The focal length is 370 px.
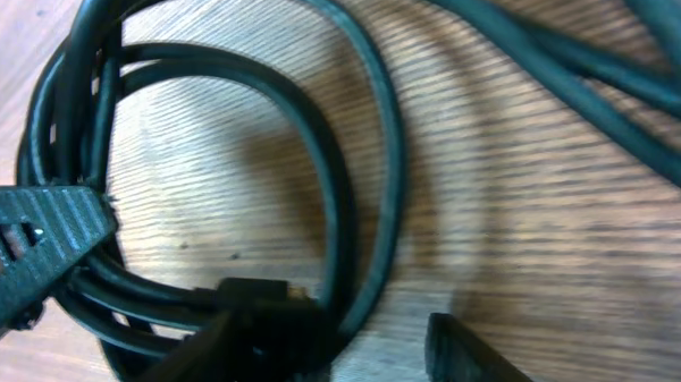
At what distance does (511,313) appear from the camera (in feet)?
0.31

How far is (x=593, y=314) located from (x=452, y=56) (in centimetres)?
7.2

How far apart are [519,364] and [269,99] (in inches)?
4.20

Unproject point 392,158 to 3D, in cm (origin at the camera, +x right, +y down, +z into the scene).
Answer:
(1.5, -1.0, 10.8)

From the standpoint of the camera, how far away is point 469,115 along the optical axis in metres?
0.10

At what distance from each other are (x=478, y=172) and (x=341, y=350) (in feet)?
0.22

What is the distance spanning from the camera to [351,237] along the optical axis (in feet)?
0.38

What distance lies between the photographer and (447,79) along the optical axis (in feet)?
0.33

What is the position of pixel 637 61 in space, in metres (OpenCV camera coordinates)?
(0.062, -0.027, 0.077)

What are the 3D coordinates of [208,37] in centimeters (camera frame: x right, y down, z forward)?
(-5.5, -6.4, 15.3)

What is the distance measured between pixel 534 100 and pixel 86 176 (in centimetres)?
12.4

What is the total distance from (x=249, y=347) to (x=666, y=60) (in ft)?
0.38

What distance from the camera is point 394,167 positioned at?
0.11 metres

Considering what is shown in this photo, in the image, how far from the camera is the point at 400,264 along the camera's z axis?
0.361 feet

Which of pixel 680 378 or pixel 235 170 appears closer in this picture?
pixel 680 378

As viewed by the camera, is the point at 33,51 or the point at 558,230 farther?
the point at 33,51

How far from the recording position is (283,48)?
0.13m

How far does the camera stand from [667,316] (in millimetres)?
76

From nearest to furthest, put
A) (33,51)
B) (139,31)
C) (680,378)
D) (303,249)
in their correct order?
1. (680,378)
2. (303,249)
3. (139,31)
4. (33,51)

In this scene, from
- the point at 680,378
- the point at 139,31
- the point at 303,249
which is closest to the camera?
the point at 680,378

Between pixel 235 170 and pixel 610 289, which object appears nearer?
pixel 610 289

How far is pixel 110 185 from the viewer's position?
20.7cm

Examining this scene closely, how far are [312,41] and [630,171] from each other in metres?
0.10
